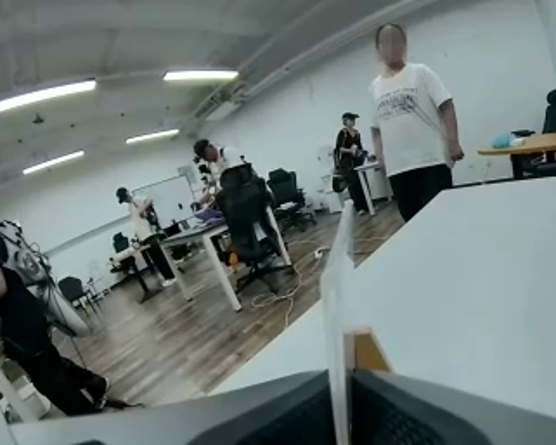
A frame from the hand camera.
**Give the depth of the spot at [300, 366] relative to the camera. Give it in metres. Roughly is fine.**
It's about 0.2 metres away.

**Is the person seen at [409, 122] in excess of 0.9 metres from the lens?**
Yes

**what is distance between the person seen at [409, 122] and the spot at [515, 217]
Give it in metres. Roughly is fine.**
Somewhere around 1.2 metres.

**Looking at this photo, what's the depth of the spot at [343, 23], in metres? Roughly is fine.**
Roughly 3.8 metres.

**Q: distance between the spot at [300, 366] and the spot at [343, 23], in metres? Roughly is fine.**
The distance is about 5.0 metres.

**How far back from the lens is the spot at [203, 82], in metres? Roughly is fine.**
5.8 metres, roughly.

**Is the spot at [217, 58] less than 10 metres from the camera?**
Yes

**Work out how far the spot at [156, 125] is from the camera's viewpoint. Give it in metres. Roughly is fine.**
The depth is 6.6 metres.

